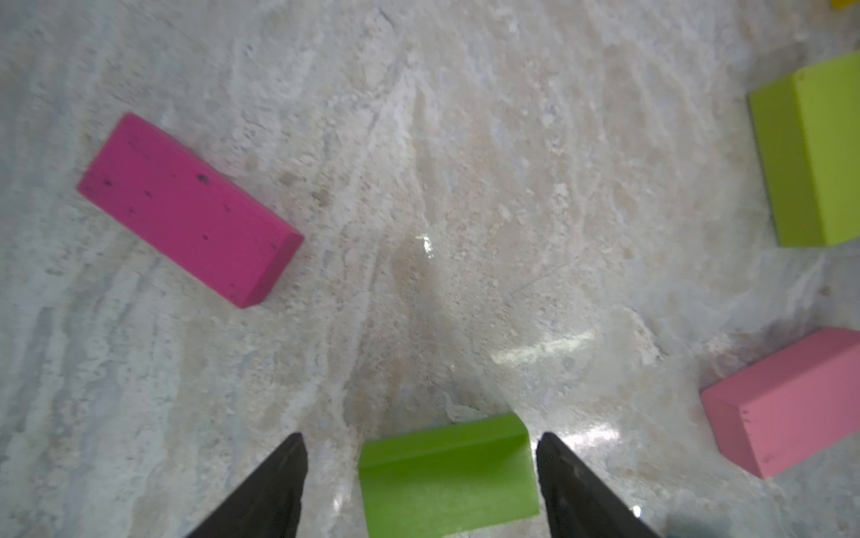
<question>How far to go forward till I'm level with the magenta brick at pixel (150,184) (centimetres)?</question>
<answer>3.3cm.</answer>
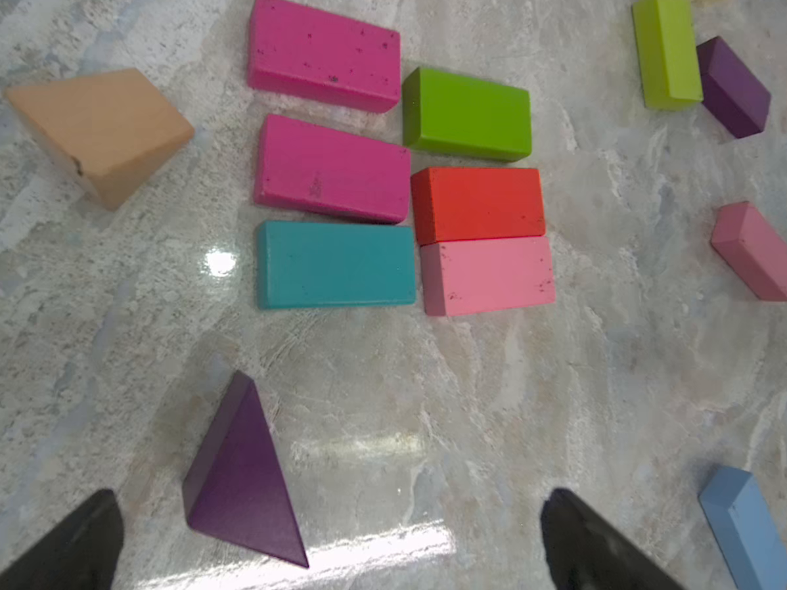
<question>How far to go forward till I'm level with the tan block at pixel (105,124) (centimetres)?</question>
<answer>6.7cm.</answer>
